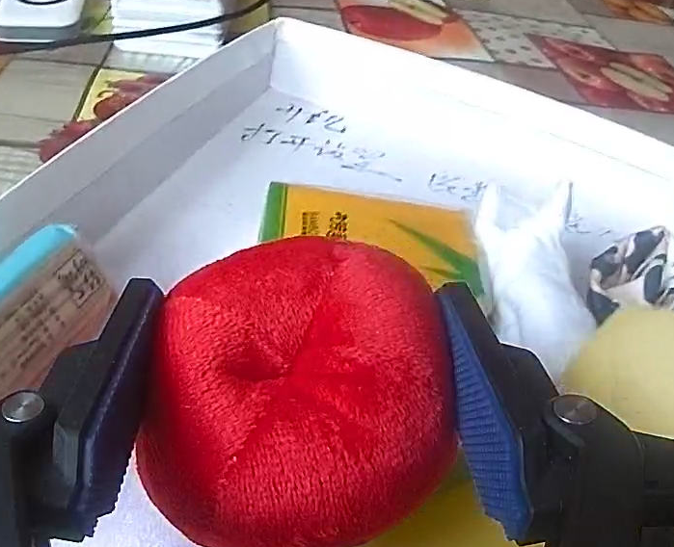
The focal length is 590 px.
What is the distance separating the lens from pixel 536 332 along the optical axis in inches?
6.74

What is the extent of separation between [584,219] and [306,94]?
15.7 centimetres

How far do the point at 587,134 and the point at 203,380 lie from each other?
234 mm

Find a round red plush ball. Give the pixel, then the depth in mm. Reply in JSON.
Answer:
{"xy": [294, 402], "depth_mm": 97}

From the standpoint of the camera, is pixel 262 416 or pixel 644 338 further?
pixel 644 338

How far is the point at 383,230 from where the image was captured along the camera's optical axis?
0.195 meters

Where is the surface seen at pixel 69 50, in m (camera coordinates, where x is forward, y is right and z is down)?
(0.307, -0.158, -0.127)

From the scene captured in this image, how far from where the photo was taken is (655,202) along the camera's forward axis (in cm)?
26.8

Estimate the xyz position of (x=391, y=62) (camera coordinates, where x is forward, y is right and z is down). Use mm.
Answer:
(278, 28, -103)

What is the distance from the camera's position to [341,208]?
19.9 centimetres

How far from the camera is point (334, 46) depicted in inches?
11.18

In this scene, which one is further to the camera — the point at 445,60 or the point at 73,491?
the point at 445,60

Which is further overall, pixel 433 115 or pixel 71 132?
pixel 433 115

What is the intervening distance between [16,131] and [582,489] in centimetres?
27.3

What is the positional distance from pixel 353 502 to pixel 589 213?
9.03 inches

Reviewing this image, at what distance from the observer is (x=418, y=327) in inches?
4.22

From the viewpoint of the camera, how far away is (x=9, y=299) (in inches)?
4.84

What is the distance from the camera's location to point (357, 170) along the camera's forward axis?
0.269m
